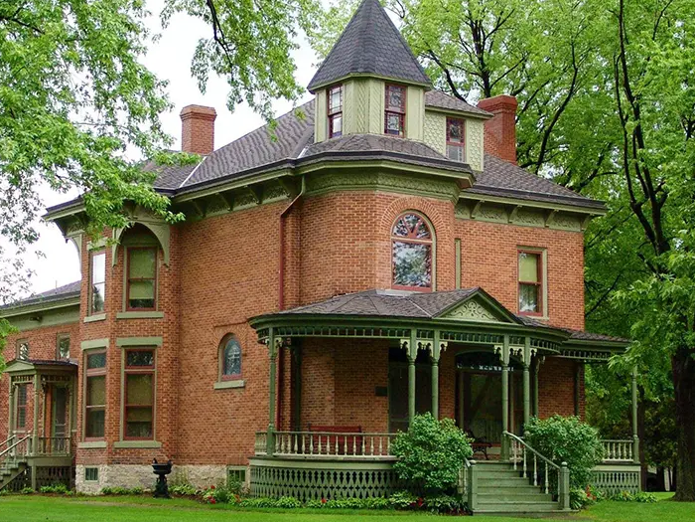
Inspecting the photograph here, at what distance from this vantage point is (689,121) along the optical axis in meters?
31.3

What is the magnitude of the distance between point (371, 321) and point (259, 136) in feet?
31.0

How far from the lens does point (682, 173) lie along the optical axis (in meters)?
20.1

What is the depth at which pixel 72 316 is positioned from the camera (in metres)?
36.1

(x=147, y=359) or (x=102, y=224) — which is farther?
(x=147, y=359)

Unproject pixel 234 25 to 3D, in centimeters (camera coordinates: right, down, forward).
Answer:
(-232, -484, 2533)

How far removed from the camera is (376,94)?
2925cm

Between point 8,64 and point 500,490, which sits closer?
point 8,64

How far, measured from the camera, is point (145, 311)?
104 ft

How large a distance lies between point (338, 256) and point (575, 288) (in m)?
8.03

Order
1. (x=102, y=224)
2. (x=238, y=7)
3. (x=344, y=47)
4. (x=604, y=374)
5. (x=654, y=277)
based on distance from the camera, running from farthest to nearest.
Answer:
(x=604, y=374) → (x=344, y=47) → (x=238, y=7) → (x=102, y=224) → (x=654, y=277)

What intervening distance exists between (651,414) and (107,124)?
121ft

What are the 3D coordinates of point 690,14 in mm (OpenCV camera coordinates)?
(8378, -6019, 30636)

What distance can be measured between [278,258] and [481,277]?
5452 mm

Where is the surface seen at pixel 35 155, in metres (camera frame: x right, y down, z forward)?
(-4.53, -1.53, 17.72)

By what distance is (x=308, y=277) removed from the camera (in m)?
28.6

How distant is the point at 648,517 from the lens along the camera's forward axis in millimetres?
25165

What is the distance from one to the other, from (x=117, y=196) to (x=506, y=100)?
18.8 metres

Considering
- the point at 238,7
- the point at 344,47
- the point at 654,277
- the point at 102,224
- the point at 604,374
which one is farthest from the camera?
the point at 604,374

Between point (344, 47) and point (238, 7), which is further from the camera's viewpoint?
point (344, 47)

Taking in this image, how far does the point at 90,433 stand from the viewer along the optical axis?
3223 cm

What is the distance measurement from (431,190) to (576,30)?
35.7ft

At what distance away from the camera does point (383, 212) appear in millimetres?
28146
